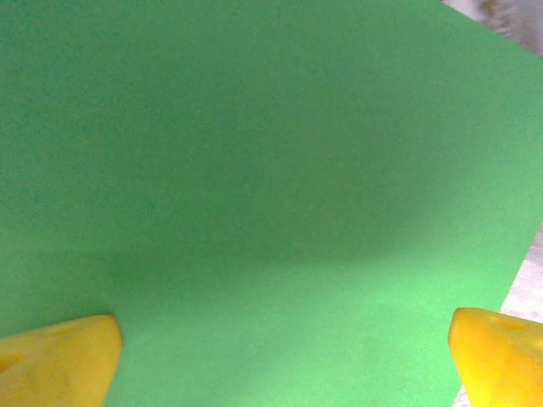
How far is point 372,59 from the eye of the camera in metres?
0.09

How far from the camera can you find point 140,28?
0.242ft

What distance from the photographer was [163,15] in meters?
0.07

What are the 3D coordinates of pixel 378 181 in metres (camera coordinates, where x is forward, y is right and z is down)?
(0.103, 0.032, -0.007)

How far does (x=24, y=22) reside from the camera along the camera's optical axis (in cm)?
6.8

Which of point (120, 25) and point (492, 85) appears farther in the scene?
point (492, 85)

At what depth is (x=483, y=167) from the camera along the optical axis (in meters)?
0.11

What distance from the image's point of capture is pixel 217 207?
0.09 meters

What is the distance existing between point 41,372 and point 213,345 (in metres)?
0.05

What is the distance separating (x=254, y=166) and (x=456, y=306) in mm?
101

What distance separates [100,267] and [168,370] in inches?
1.56

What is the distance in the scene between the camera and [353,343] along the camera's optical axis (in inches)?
4.75

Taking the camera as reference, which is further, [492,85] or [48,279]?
[492,85]

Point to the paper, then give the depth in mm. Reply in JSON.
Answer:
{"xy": [271, 195], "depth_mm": 94}

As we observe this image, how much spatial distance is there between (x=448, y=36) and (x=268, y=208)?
7.2 centimetres

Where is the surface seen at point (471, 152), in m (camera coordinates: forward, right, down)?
(0.110, 0.065, -0.017)

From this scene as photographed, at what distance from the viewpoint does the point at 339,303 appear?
0.371ft

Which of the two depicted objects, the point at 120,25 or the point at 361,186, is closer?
the point at 120,25
